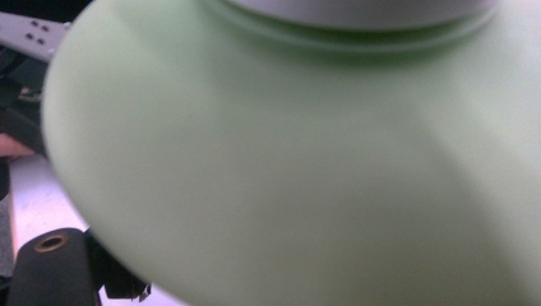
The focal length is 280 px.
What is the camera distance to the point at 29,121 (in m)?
0.233
